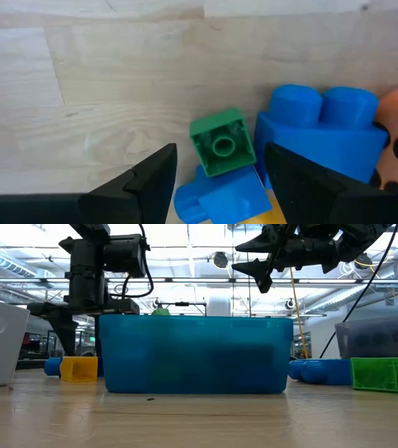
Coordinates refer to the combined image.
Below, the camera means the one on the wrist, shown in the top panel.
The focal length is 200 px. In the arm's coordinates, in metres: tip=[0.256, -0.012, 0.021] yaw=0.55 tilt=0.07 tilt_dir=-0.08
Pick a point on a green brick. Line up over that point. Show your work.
Green brick: pixel (222, 142)
Going straight down, the gripper lands at: (218, 149)
Gap right in the image ≈ 0.003 m
Gap up in the image ≈ 0.001 m
Image right, in the arm's axes = (cos(yaw), sin(yaw)) = (cos(0.55), sin(0.55)) = (0.853, 0.523)
Image up, in the arm's axes = (-sin(yaw), cos(yaw)) = (-0.523, 0.853)
Move = gap right × image right + gap up × image up = 0.003 × (0.853, 0.523) + 0.001 × (-0.523, 0.853) = (0.002, 0.002) m
Target = tip + move = (0.256, -0.012) + (0.002, 0.002) = (0.258, -0.010) m
Distance to move = √(0.002² + 0.002²) = 0.003 m
Lined up before moving (within 0.02 m)? 0.003 < 0.02, so yes
